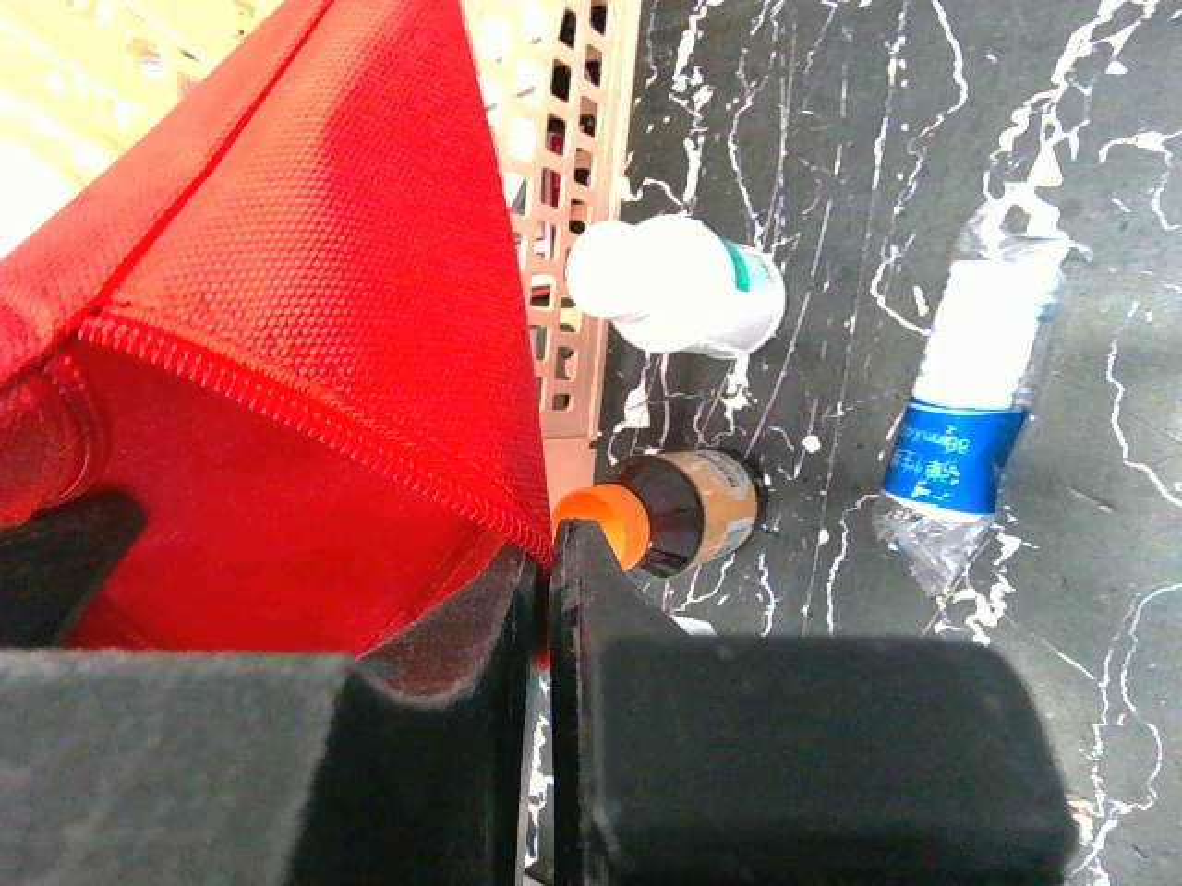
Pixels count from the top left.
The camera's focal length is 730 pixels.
straight-line distance the blue-labelled bottle at (961, 434) to the brown bottle at (699, 512) (cm) = 8.6
the white bottle at (675, 287) - width (cm) = 4.4
viewer distance to the blue-labelled bottle at (961, 434) (cm) = 22.8
